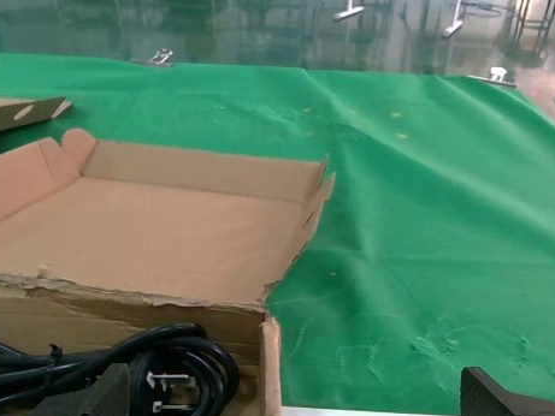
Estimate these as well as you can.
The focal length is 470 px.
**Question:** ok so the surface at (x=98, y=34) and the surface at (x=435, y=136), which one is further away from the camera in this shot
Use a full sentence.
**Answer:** Measured from the camera, the farther of the surface at (x=98, y=34) and the surface at (x=435, y=136) is the surface at (x=98, y=34).

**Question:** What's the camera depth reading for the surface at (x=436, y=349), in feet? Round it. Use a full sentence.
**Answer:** Seen from the camera, the surface at (x=436, y=349) lies at a depth of 1 ft.

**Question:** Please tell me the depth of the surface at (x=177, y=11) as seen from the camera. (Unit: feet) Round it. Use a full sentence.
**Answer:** Along the camera's viewing axis, the surface at (x=177, y=11) is 10 ft out.

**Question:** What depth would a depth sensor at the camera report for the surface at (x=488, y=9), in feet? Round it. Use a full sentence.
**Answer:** The surface at (x=488, y=9) appears at a camera distance of 10 ft.

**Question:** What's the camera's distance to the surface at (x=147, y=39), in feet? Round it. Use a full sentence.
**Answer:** The surface at (x=147, y=39) appears at a camera distance of 8 ft.

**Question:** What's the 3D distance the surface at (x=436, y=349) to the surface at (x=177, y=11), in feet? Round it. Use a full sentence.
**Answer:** The 3D distance between the surface at (x=436, y=349) and the surface at (x=177, y=11) comes to 10 ft.

